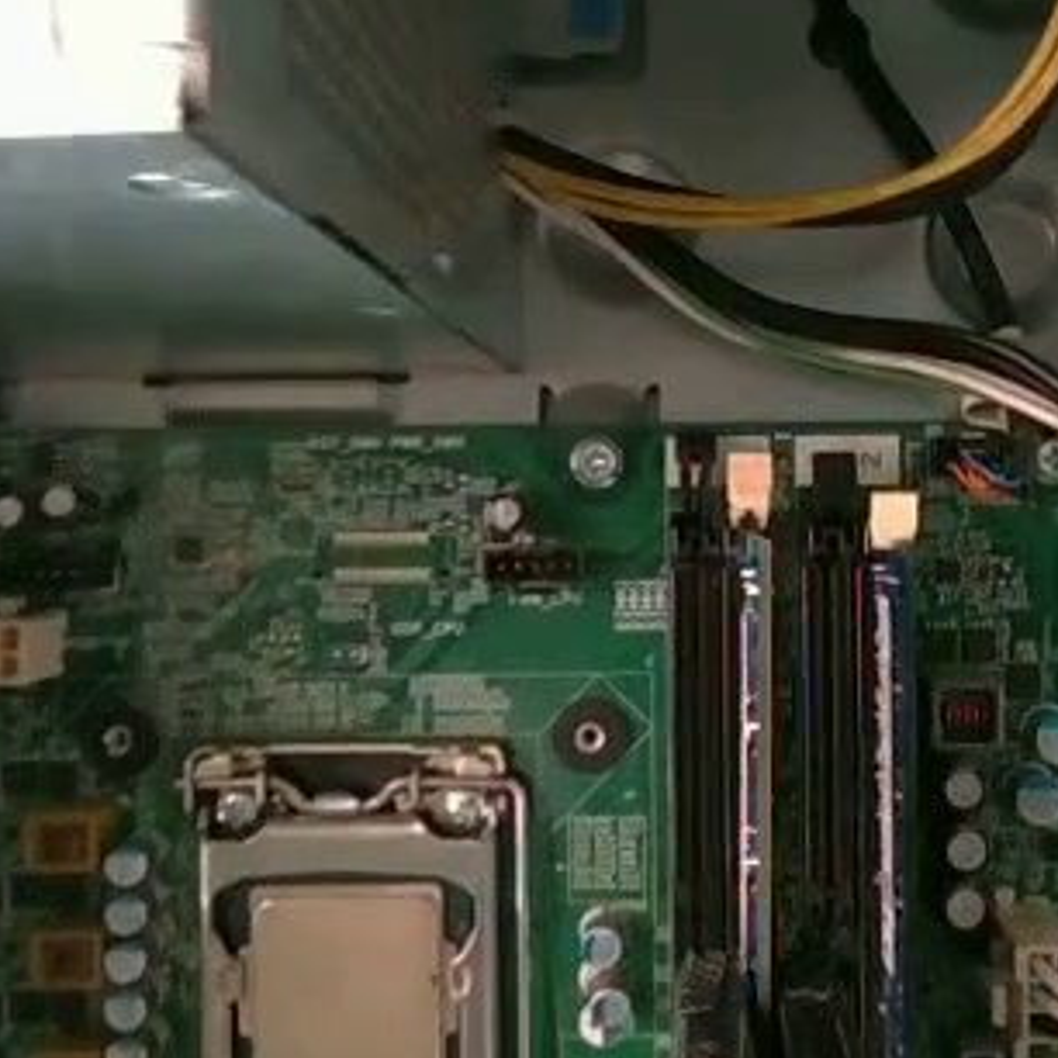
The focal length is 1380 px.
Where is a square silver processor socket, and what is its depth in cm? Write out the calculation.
Pixel: (347, 959)
Edge pixels: (242, 995), (446, 987)
Size in pixels = √((446 - 242)² + (995 - 987)²) = 204 px
Real size ≈ 3.2 cm
Distance from the camera = focal length × real size / size in pixels = 1380 × 3.2 / 204 = 21.6 cm
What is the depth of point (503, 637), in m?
0.217
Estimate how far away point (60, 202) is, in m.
0.094
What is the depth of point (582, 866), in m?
0.215
